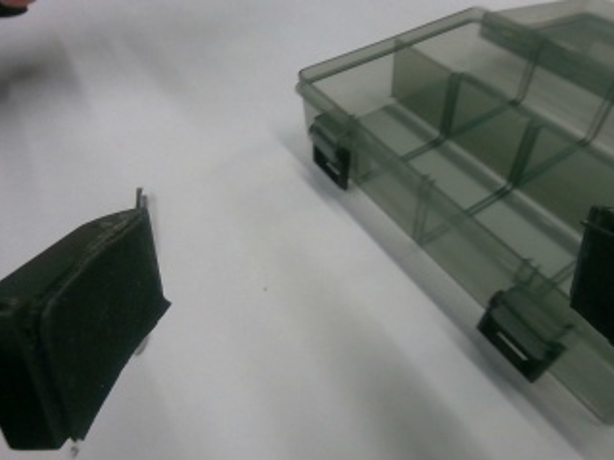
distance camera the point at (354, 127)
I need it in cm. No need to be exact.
18

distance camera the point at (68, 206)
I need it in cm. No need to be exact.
22

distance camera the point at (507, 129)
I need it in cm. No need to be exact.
19

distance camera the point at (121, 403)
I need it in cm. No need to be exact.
15

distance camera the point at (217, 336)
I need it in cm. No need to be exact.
17

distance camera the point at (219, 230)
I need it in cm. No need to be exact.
20

